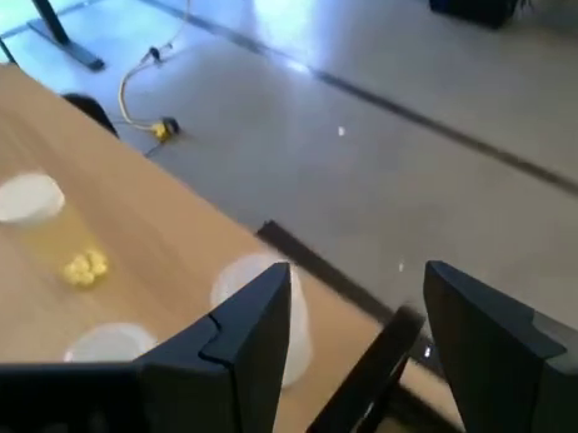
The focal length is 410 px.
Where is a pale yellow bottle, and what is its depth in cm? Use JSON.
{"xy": [26, 207], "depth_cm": 16.5}
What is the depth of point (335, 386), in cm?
17.8
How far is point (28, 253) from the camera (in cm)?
22.6
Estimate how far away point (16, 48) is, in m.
2.28
